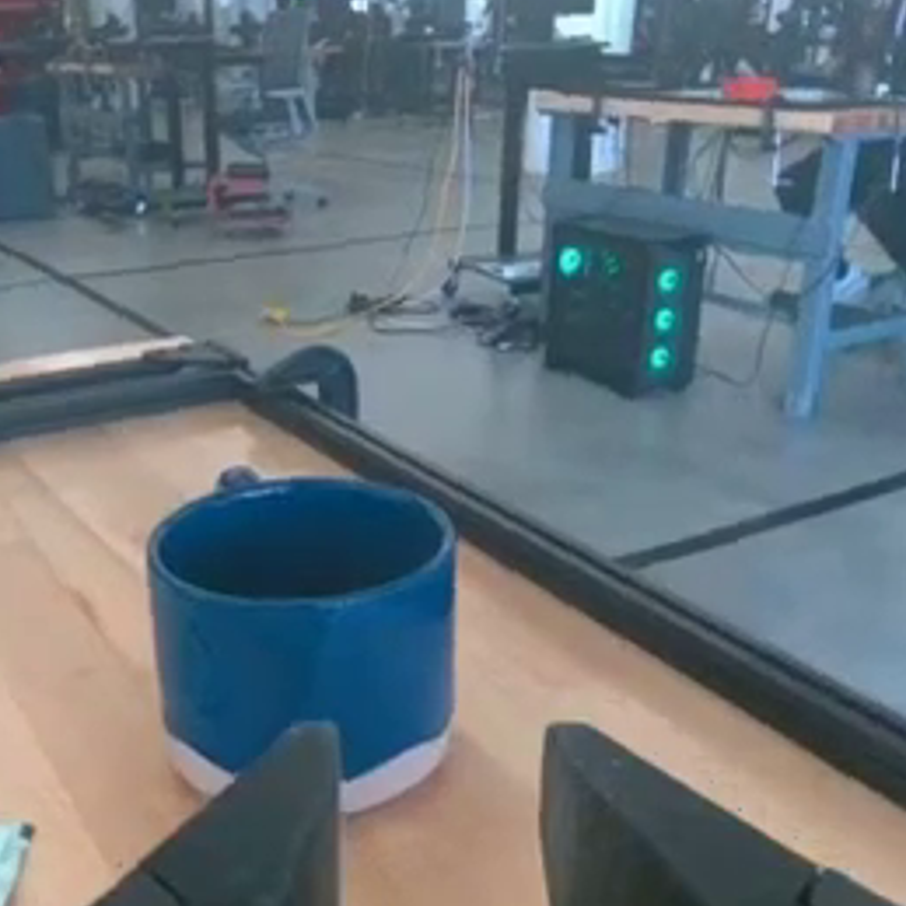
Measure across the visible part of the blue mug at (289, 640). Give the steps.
True size: about 9.5 cm
Endpoints: (155, 640), (453, 640)
Apparent size = 453 - 155 = 298 px
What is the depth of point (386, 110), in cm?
494.7
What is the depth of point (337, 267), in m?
4.388
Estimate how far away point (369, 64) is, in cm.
485.4
